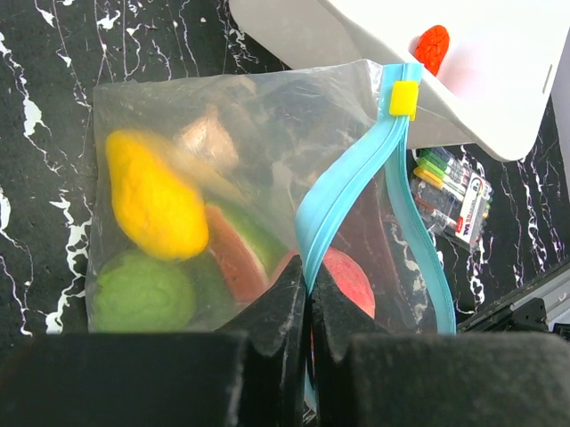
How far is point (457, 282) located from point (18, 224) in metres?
0.484

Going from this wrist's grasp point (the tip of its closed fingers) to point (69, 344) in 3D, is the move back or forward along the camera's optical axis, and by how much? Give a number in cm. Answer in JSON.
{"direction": "back", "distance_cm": 11.4}

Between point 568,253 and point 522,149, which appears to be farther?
point 568,253

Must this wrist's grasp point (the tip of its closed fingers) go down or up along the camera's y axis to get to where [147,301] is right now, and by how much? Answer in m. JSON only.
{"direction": "down", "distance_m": 0.041}

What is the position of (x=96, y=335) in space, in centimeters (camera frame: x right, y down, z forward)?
(-1.7, 1.1, 3.6)

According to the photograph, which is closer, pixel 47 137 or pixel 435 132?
pixel 47 137

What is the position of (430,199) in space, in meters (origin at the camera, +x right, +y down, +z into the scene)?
(0.183, -0.017, 0.470)

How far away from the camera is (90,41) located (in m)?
0.325

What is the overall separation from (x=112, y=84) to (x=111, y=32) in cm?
4.4

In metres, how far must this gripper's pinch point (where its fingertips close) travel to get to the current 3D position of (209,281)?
0.155

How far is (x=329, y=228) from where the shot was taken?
0.369 ft

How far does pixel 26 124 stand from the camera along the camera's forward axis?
0.305 m

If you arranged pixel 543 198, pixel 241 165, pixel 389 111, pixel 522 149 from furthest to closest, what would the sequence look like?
pixel 543 198 → pixel 522 149 → pixel 241 165 → pixel 389 111

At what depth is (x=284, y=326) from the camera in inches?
3.17

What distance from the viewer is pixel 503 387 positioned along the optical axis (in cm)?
2.9

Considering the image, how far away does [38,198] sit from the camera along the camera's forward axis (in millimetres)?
307

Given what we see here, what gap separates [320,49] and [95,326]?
286 mm

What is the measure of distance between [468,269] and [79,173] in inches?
18.64

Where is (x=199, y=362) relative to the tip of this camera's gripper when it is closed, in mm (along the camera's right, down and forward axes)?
(-17, -8, -116)

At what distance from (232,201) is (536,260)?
540 mm

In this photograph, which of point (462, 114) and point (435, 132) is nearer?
point (462, 114)

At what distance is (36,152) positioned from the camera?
1.009 ft

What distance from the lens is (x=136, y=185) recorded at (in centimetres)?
27.7

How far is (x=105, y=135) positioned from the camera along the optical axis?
0.322 m

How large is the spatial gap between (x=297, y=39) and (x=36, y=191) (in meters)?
0.244

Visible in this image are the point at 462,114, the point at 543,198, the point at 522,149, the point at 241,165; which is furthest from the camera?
the point at 543,198

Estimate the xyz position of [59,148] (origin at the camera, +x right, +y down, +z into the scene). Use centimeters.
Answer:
(-17.6, -5.1, 31.4)
